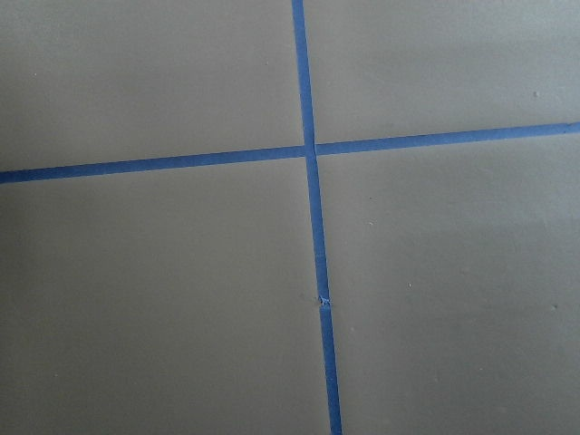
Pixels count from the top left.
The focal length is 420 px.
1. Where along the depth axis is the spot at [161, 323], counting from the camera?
Approximately 36.8cm.
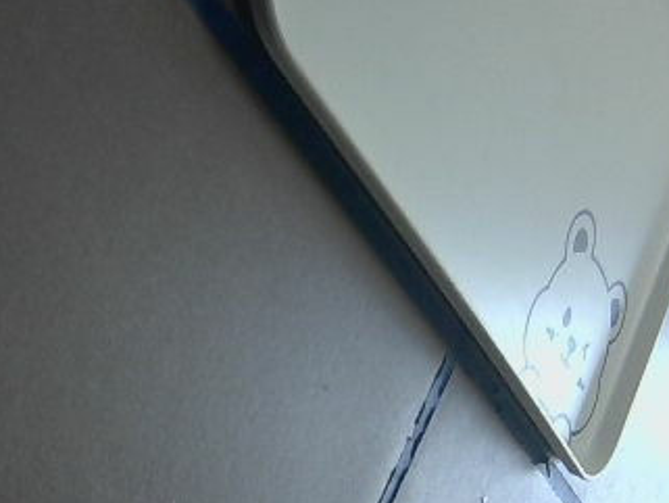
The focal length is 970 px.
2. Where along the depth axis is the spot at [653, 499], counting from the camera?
Approximately 63.3cm.
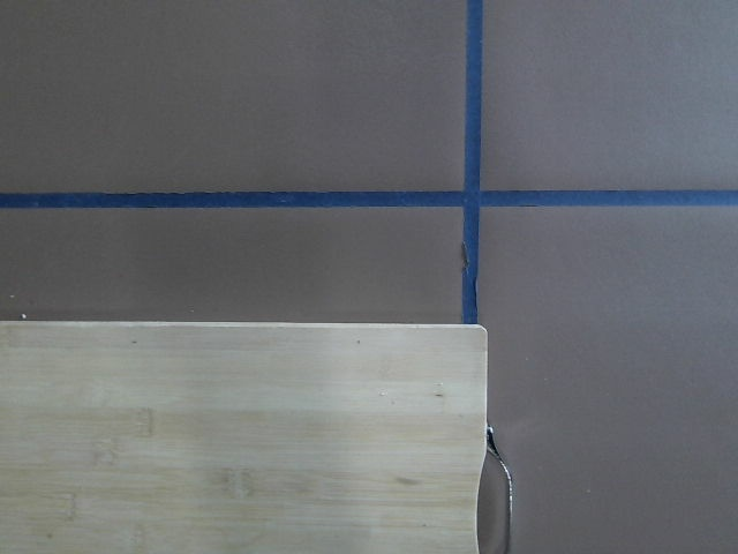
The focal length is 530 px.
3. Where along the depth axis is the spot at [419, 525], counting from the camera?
Approximately 33.8cm.
